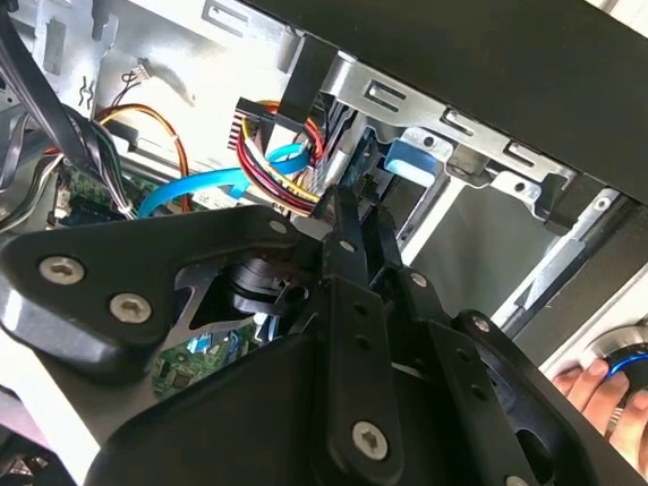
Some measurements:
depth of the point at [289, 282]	111 mm.
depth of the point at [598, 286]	152 mm.
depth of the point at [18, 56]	161 mm.
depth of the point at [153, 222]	90 mm.
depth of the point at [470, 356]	94 mm.
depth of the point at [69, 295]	66 mm.
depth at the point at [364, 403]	68 mm.
